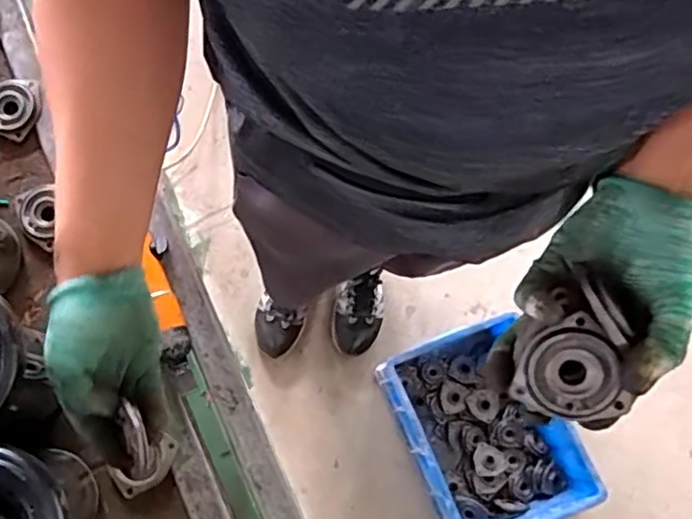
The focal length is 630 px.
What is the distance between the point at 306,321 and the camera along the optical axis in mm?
1356

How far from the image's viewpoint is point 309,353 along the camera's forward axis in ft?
4.565

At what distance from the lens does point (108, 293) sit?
445mm

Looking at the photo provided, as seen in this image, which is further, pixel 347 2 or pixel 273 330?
pixel 273 330

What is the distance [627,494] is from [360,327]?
26.73 inches

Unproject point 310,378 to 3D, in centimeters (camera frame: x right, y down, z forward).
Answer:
(-8.2, 26.3, 136.9)

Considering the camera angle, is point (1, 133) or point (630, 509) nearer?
point (1, 133)

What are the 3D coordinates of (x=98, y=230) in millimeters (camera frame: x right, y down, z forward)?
(-178, -21, 429)

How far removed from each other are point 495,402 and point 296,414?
412mm

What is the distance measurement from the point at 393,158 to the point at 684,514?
1.367 m

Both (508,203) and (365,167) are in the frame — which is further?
(508,203)

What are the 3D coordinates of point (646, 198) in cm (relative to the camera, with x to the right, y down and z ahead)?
(18.4, -3.6, 43.9)

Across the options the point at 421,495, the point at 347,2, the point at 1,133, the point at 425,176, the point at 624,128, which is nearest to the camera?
the point at 347,2

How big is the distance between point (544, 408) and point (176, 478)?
329 mm

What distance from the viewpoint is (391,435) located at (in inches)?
53.56

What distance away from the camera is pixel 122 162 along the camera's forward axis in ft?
1.399

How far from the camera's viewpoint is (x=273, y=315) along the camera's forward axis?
52.92 inches

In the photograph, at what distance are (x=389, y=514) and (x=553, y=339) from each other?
39.44 inches

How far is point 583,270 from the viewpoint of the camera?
0.442 m

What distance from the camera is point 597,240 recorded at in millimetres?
444

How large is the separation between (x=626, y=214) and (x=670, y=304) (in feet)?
0.206

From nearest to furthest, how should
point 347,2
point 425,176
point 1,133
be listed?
point 347,2 < point 425,176 < point 1,133

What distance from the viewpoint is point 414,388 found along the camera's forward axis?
1.377 metres
